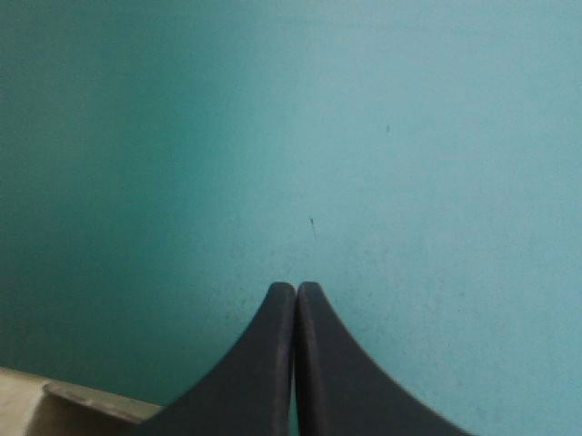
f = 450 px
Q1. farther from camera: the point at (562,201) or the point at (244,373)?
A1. point at (562,201)

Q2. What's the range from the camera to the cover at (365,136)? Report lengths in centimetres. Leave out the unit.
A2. 33.0

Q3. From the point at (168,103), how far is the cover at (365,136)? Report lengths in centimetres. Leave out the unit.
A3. 15.4

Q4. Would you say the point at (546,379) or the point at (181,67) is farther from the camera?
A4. point at (181,67)

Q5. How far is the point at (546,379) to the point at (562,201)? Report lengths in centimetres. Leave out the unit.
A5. 11.5

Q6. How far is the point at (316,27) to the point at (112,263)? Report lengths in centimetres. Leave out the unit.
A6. 23.8

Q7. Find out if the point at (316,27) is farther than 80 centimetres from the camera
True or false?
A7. False.

